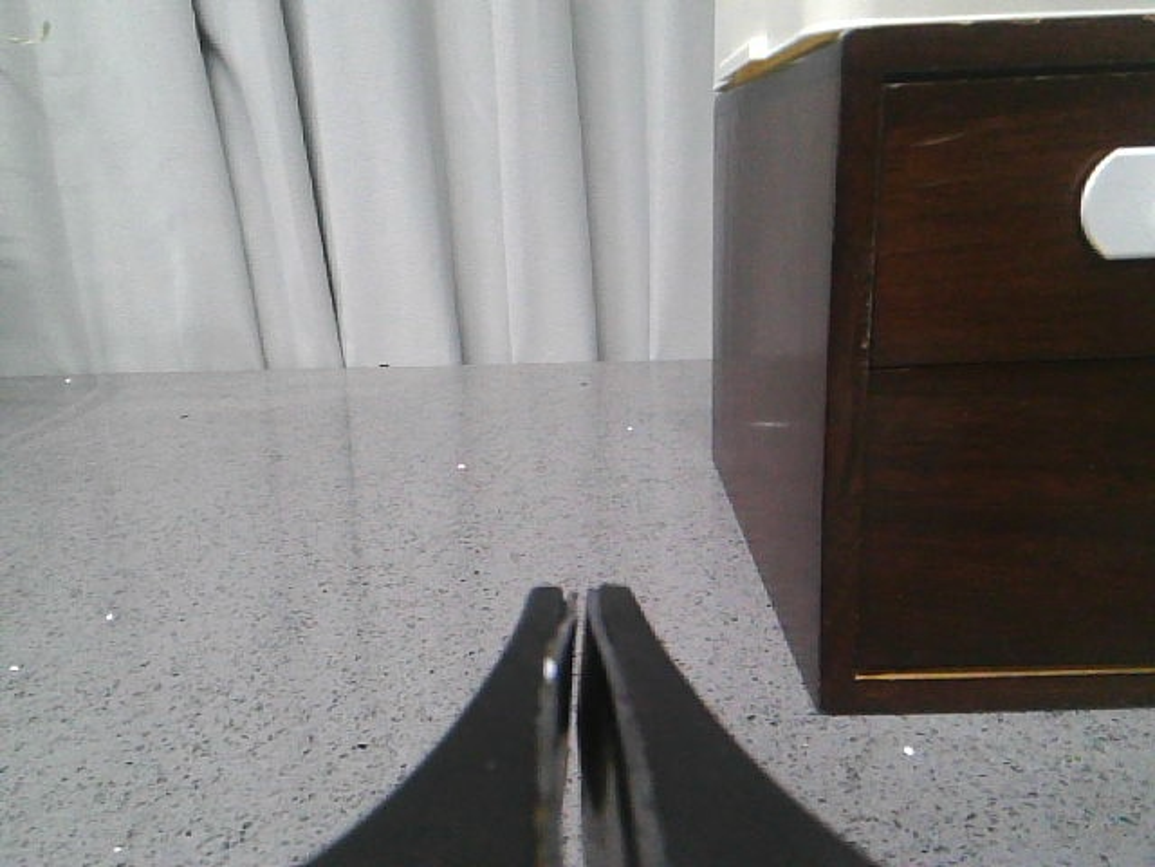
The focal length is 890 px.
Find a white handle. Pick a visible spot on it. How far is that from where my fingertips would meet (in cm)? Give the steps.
Where the fingertips would meet: at (575, 650), depth ≈ 11.6 cm
White handle: at (1119, 201), depth ≈ 24.6 cm
Forward = object depth - fingertip depth = 24.6 - 11.6 = 13.0 cm
Right of the fingertips ≈ 14.9 cm
Down from the fingertips ≈ -8.7 cm
Total distance = sqrt(forward^2 + right^2 + down^2) = sqrt(13.0^2 + 14.9^2 + (-8.7)^2) = 21.6 cm
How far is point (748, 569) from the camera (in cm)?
39.5
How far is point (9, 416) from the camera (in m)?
0.680
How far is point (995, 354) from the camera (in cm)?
26.2
